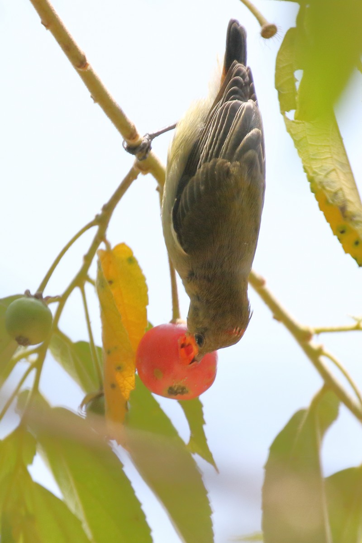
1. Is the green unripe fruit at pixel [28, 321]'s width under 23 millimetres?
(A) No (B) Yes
(B) Yes
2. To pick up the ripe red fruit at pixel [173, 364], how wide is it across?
19 millimetres
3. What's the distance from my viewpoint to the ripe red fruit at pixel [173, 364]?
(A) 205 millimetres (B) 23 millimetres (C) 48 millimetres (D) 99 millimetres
(A) 205 millimetres
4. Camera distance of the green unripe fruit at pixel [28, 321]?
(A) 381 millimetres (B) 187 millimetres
(B) 187 millimetres
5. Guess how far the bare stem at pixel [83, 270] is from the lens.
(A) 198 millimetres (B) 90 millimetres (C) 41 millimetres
(A) 198 millimetres
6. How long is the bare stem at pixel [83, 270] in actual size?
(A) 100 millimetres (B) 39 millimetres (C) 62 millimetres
(C) 62 millimetres
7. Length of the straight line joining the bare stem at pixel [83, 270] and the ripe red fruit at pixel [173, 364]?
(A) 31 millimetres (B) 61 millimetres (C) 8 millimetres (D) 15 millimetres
(A) 31 millimetres
